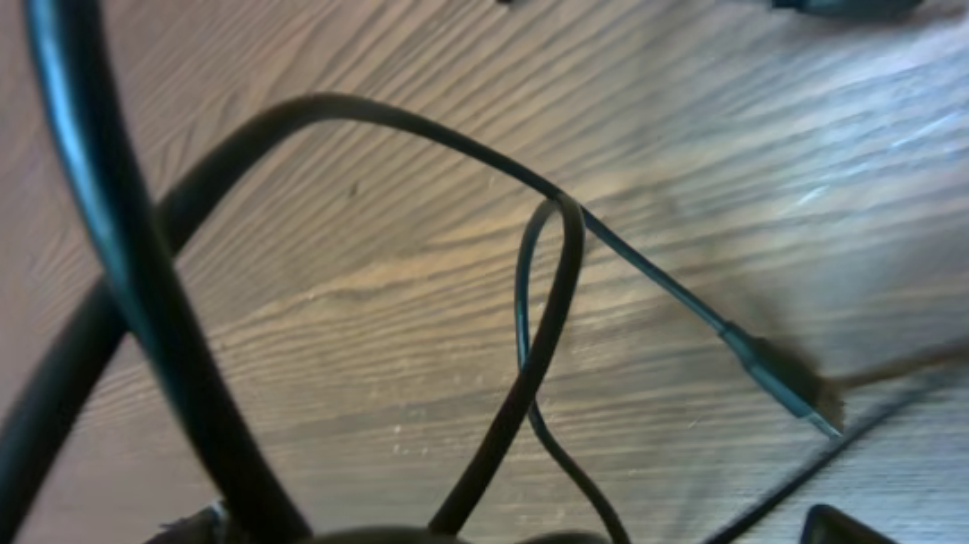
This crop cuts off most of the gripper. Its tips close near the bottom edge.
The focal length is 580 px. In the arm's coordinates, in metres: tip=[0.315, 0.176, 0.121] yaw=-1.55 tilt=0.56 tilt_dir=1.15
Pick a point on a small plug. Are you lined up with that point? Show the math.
Small plug: pixel (776, 367)
Going straight down, the gripper lands at: (722, 352)
Offset right in the image ≈ 0.019 m
Offset up in the image ≈ -0.001 m
Image right, in the arm's axes = (cos(yaw), sin(yaw)) = (cos(-1.55), sin(-1.55)) = (0.021, -1.000)
Image up, in the arm's axes = (-sin(yaw), cos(yaw)) = (1.000, 0.021)
Move = offset right · image right + offset up · image up = 0.019 · (0.021, -1.000) + (-0.001) · (1.000, 0.021) = (-0.001, -0.019) m
Target = tip + move = (0.315, 0.176) + (-0.001, -0.019) = (0.314, 0.157) m
Distance to move = √((-0.001)² + (-0.019)²) = 0.019 m
Lined up (within 0.02 m)? 0.019 < 0.02, so yes
